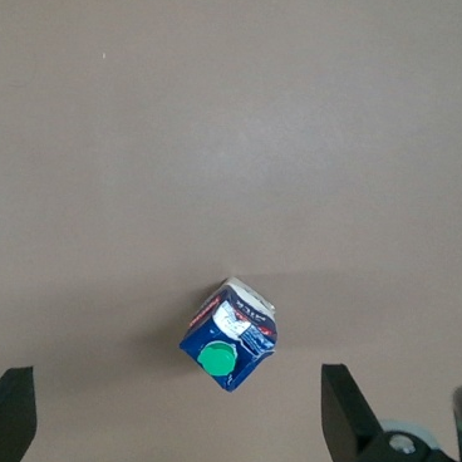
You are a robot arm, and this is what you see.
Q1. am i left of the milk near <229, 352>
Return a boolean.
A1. True

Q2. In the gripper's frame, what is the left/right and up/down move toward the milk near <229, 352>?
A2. 3.1 centimeters right, 11.7 centimeters down

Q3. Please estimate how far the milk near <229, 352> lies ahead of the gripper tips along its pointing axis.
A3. Approximately 27.3 centimeters

